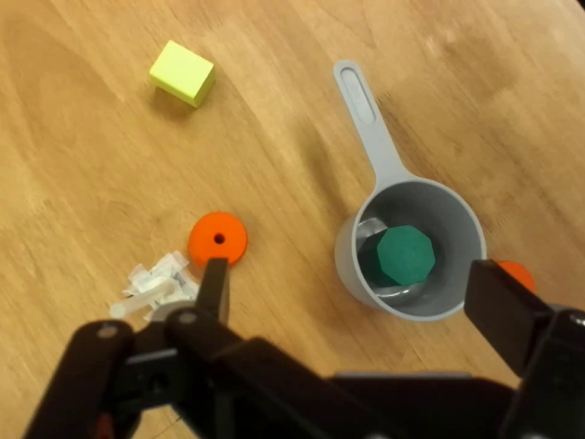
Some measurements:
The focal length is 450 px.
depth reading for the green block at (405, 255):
0.285 m
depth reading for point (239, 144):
0.322 m
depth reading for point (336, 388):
0.083 m
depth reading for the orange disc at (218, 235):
0.291 m
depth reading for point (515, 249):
0.353 m
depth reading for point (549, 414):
0.078 m
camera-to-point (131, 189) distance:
0.300 m
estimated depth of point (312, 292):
0.314 m
